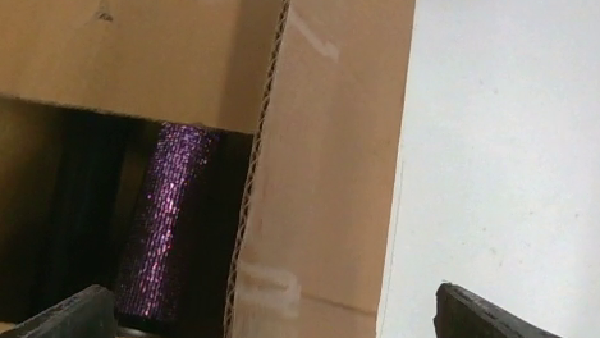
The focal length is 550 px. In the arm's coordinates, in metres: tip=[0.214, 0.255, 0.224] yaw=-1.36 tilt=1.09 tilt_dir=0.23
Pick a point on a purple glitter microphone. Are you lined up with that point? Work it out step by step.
Purple glitter microphone: at (156, 254)
Where the gripper would land, going straight down: (276, 304)
Error right in the picture ≈ -0.075 m
Error up in the picture ≈ 0.041 m
Picture right, in the arm's axes = (cos(yaw), sin(yaw)) = (cos(-1.36), sin(-1.36)) = (0.209, -0.978)
Picture up, in the arm's axes = (-sin(yaw), cos(yaw)) = (0.978, 0.209)
Move = error right * picture right + error up * picture up = -0.075 * (0.209, -0.978) + 0.041 * (0.978, 0.209) = (0.024, 0.082) m
Goal = tip + move = (0.214, 0.255) + (0.024, 0.082) = (0.238, 0.337) m
Distance to move = sqrt(0.024^2 + 0.082^2) = 0.085 m
Lined up (within 0.02 m)? 0.085 >= 0.02, so no
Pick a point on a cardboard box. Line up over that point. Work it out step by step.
Cardboard box: at (160, 23)
Where the gripper would land, going straight down: (276, 304)
Error right in the picture ≈ -0.053 m
Error up in the picture ≈ 0.127 m
Picture right, in the arm's axes = (cos(yaw), sin(yaw)) = (cos(-1.36), sin(-1.36)) = (0.209, -0.978)
Picture up, in the arm's axes = (-sin(yaw), cos(yaw)) = (0.978, 0.209)
Move = error right * picture right + error up * picture up = -0.053 * (0.209, -0.978) + 0.127 * (0.978, 0.209) = (0.113, 0.078) m
Goal = tip + move = (0.214, 0.255) + (0.113, 0.078) = (0.327, 0.333) m
Distance to move = sqrt(0.113^2 + 0.078^2) = 0.137 m
Lined up before moving (within 0.02 m)? 0.137 >= 0.02, so no
